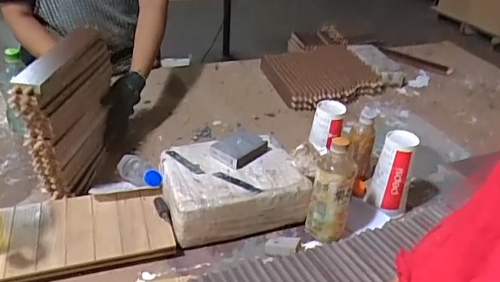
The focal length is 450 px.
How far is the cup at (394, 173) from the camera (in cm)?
90.0
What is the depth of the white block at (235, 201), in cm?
88.8
